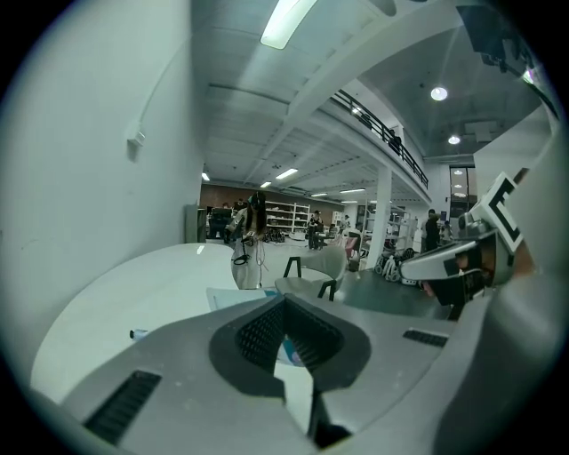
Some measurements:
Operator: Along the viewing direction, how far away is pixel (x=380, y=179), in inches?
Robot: roughly 104.7 in
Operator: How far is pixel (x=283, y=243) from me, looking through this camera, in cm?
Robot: roughly 523.9 cm
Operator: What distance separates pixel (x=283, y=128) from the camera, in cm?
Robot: roughly 194.0 cm
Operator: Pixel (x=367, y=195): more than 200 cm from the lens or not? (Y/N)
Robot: Y
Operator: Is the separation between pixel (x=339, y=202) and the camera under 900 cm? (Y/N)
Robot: Y
